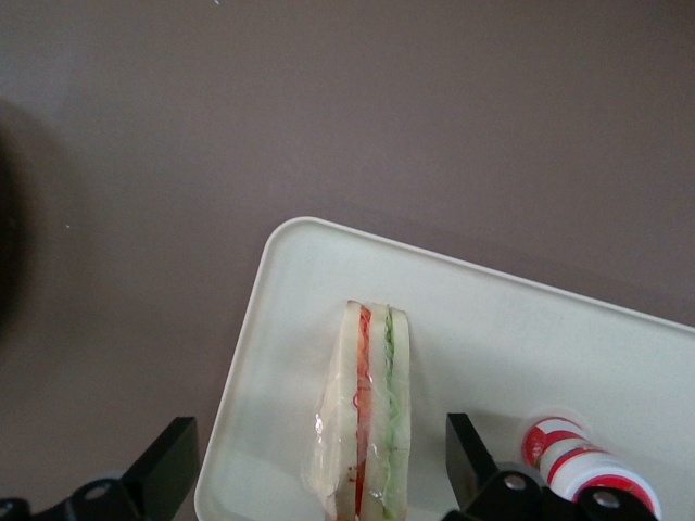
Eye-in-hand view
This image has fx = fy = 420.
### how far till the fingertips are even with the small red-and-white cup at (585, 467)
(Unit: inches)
2.2

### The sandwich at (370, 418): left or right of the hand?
right

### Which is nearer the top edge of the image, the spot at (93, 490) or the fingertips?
the fingertips

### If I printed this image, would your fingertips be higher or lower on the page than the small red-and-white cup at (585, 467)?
higher

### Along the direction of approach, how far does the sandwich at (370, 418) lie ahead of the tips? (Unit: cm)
7.9

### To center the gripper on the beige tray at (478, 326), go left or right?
right

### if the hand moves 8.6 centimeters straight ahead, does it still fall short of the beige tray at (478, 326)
yes

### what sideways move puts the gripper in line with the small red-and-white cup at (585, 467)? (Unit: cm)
14.2 right

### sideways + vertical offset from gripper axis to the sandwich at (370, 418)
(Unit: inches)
1.0 right, 2.0 down

